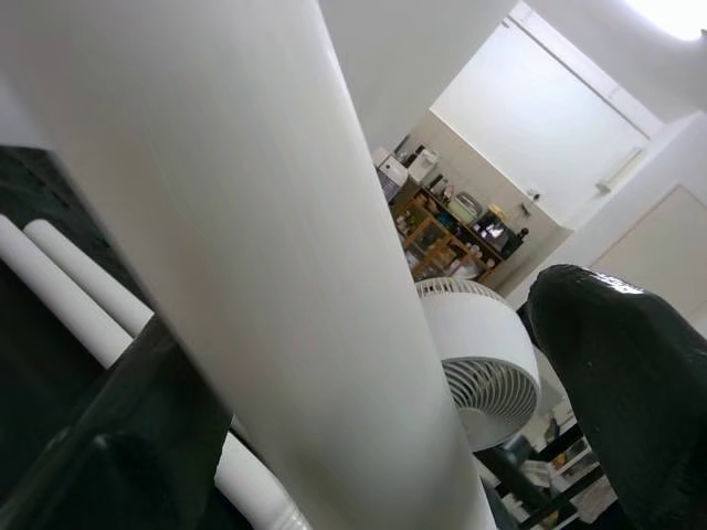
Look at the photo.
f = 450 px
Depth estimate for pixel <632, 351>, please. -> around 6.6 cm
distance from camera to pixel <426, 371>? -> around 7.2 cm
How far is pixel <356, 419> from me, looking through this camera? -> around 6.3 cm
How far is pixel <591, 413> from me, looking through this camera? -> around 7.9 cm
